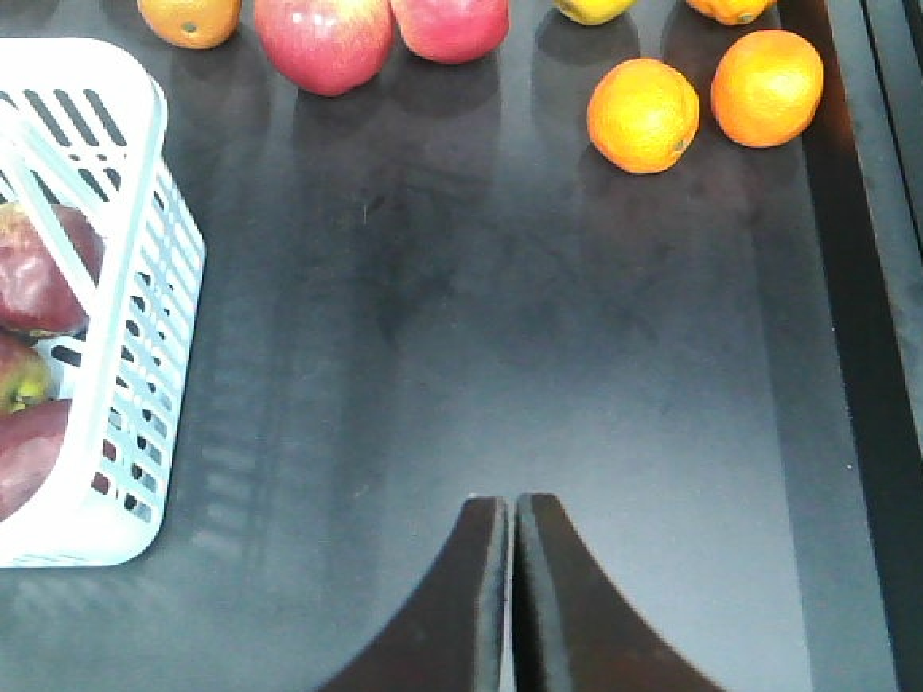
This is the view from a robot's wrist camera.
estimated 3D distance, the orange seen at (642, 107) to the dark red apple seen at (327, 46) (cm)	21
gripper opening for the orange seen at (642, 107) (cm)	7
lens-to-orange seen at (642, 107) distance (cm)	51
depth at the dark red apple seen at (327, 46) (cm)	53
